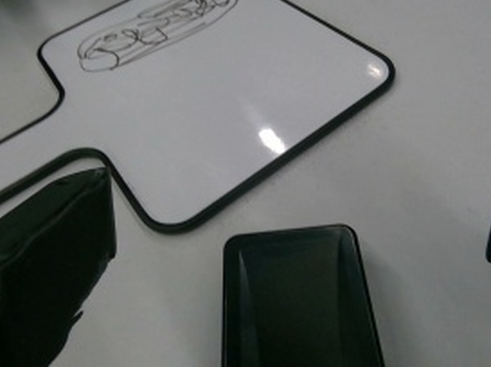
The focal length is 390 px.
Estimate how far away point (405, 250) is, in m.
0.158
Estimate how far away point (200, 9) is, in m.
0.282
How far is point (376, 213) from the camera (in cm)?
17.0
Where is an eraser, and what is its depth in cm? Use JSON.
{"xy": [297, 294], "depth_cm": 12.7}
